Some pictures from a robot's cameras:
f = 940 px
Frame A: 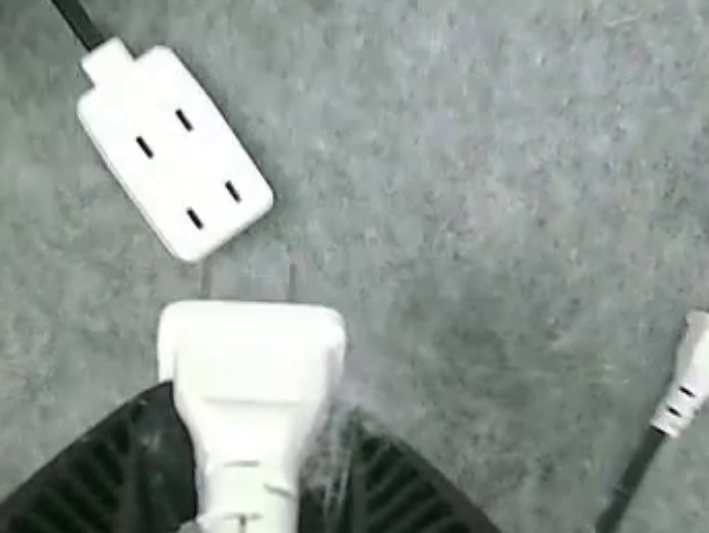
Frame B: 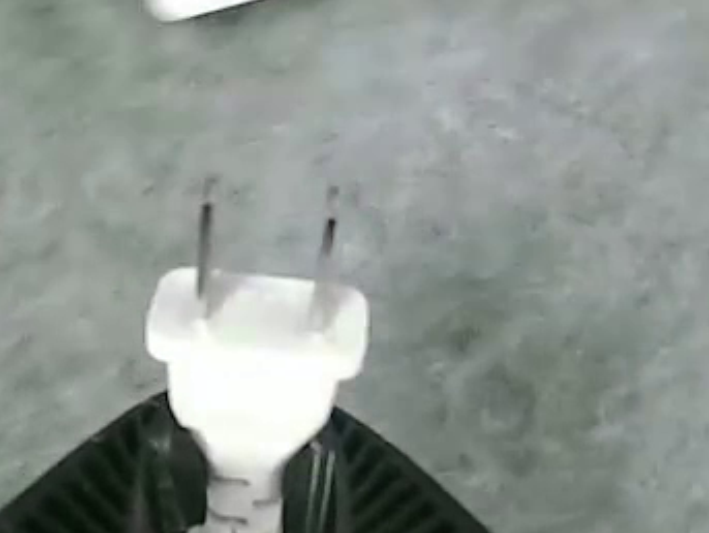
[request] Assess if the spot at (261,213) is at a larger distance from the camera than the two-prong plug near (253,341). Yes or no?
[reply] Yes.
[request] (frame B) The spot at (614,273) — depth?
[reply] 0.261 m.
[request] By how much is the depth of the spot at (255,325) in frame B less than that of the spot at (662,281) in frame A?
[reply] 0.201 m.
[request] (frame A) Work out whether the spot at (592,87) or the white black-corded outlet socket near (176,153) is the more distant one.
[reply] The spot at (592,87).
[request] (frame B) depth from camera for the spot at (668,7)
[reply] 0.243 m.
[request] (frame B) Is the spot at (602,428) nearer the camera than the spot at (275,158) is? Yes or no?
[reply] No.
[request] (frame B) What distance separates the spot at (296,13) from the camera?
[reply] 0.219 m.
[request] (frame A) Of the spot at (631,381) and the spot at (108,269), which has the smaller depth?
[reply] The spot at (108,269).
